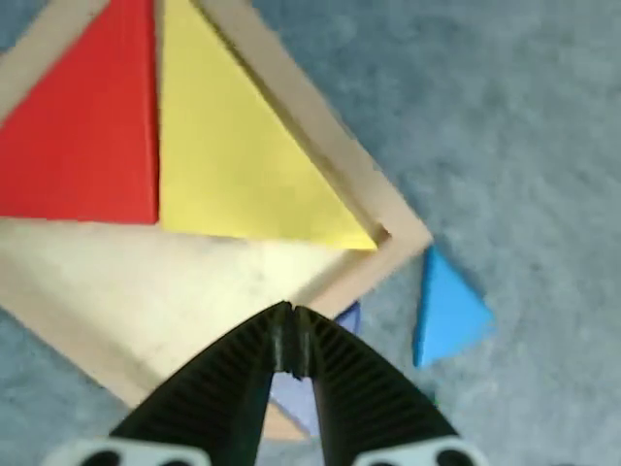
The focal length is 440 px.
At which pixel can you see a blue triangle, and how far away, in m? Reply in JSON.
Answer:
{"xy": [448, 311], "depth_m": 0.152}

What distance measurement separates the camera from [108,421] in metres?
0.17

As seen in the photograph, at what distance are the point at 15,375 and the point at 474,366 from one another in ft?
0.57

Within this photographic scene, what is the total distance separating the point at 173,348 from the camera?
0.522ft

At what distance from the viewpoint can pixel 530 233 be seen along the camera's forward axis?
154mm

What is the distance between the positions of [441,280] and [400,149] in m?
0.05

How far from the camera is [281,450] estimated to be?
0.18 meters

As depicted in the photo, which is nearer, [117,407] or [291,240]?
[291,240]

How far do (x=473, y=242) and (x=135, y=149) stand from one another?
0.11 metres

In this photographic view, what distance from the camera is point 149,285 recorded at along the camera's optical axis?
0.496ft

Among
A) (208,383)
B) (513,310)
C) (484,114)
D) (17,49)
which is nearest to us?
(208,383)

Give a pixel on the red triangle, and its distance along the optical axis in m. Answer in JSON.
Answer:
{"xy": [88, 146], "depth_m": 0.127}

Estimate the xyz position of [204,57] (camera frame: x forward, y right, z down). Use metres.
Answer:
(0.122, -0.033, -0.049)

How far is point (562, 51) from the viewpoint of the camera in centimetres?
13.5

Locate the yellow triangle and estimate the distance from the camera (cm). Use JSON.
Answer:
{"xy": [244, 156], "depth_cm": 13.1}

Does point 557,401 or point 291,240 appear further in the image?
point 557,401

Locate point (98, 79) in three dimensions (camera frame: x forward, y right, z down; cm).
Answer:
(12.2, -6.2, -4.3)

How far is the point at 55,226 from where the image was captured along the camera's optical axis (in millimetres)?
143

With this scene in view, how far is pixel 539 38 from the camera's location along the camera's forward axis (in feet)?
0.44

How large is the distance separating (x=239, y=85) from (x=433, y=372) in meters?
0.12
